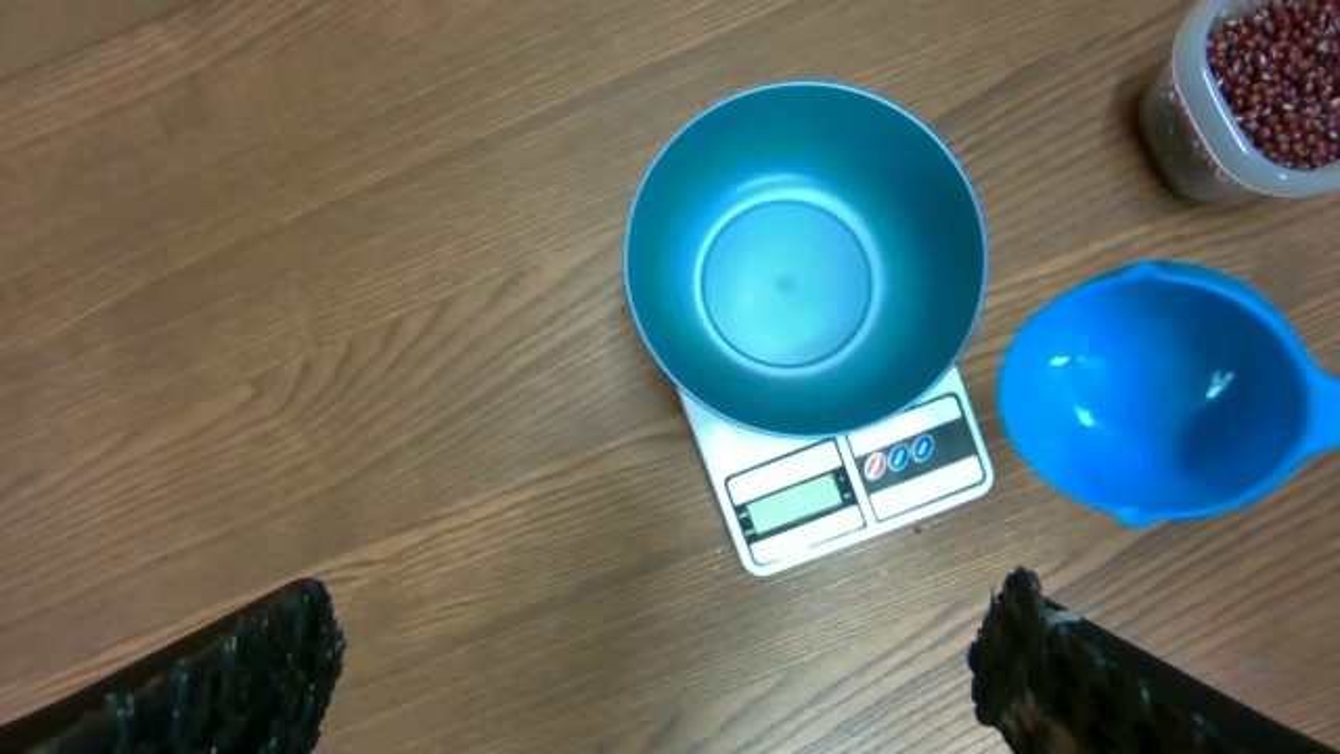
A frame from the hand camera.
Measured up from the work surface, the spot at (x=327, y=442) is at 0.0 centimeters.
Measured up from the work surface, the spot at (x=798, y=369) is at 3.8 centimeters.
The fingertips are 31.5 centimeters off the work surface.
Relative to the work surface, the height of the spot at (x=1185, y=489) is 16.7 centimeters.
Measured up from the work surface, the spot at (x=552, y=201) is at 0.0 centimeters.
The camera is 41.2 centimeters above the work surface.
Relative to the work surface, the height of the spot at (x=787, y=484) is 2.0 centimeters.
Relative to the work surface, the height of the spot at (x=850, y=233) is 4.1 centimeters.
